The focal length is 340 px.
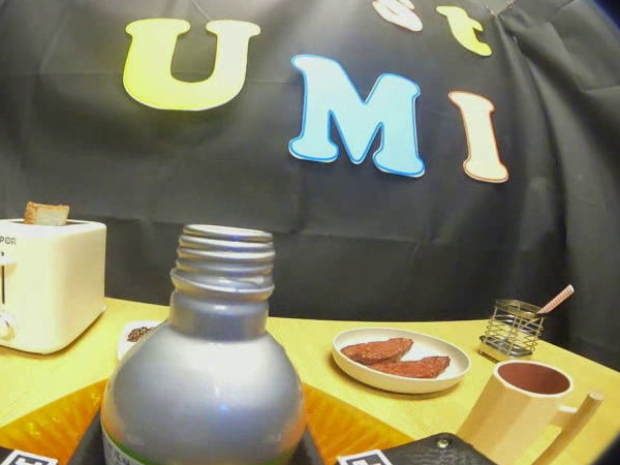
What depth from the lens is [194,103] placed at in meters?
0.63

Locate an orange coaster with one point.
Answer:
(47, 429)

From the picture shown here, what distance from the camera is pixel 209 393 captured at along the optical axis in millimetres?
74

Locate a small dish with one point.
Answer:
(137, 334)

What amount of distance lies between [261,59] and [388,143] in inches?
13.92

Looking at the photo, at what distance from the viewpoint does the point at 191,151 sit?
627mm

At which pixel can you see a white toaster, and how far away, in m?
(36, 281), 0.242 m

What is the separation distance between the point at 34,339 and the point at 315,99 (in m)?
0.72

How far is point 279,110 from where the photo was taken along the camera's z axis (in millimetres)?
679

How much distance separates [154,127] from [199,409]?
26.43 inches

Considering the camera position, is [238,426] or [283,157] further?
[283,157]

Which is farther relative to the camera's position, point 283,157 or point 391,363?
point 283,157

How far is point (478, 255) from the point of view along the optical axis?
0.83 metres

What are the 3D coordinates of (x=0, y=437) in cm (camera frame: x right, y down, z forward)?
(-9.2, 7.9, 5.4)

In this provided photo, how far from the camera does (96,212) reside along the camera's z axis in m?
0.57

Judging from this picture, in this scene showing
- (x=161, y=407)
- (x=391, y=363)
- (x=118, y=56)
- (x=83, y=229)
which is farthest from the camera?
(x=118, y=56)

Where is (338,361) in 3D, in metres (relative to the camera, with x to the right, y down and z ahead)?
(0.044, 0.178, 0.392)

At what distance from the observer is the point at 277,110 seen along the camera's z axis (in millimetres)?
678

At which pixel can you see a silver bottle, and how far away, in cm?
(202, 400), 7.2 cm

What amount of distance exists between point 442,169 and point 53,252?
2.703ft

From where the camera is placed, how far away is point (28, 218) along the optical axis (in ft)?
0.96

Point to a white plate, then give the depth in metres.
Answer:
(357, 369), 0.361 metres

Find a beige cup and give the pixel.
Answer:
(520, 415)
